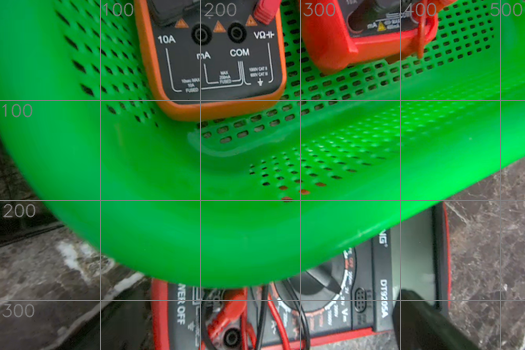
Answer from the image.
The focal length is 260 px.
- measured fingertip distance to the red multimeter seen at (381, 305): 9.8cm
